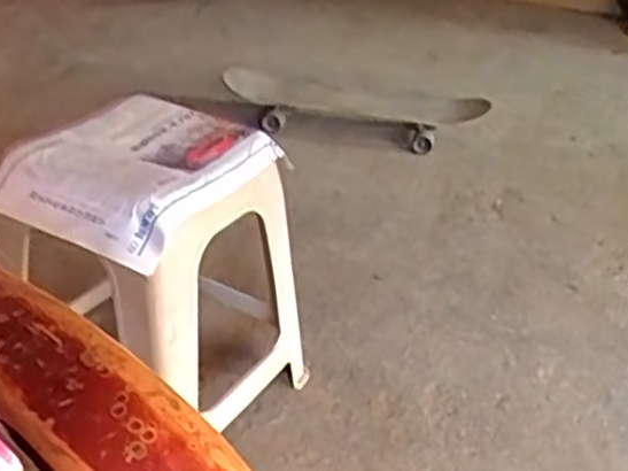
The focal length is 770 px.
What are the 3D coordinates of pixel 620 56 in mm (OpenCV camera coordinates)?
(799, -465, 1989)

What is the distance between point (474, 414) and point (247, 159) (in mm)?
576

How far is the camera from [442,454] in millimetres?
1164

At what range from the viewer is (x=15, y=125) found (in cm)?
241.7

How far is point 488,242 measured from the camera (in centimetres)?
172.4

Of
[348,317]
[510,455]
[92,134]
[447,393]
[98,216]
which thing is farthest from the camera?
[348,317]

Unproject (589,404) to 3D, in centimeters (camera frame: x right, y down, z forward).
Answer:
(45.1, 27.7, 124.8)

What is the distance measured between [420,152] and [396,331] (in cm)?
65.3

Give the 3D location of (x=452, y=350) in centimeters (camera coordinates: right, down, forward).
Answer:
(25.7, 21.3, 141.1)

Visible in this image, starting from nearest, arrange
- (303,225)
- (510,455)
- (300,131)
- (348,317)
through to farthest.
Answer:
(510,455) < (348,317) < (303,225) < (300,131)

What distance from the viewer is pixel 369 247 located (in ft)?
5.487

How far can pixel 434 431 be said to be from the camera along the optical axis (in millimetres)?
1210

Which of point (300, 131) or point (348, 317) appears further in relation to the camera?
point (300, 131)

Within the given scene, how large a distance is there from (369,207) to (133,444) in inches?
57.60

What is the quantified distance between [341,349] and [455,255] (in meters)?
0.482

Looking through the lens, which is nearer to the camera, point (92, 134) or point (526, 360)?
point (92, 134)

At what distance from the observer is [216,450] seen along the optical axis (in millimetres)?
457

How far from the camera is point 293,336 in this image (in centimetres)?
129.5

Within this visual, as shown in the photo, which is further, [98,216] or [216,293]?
[216,293]

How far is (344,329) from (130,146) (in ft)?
1.963

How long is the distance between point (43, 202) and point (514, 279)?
1.049 m

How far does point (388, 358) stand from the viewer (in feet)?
4.567

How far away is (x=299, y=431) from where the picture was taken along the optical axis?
122.2 centimetres
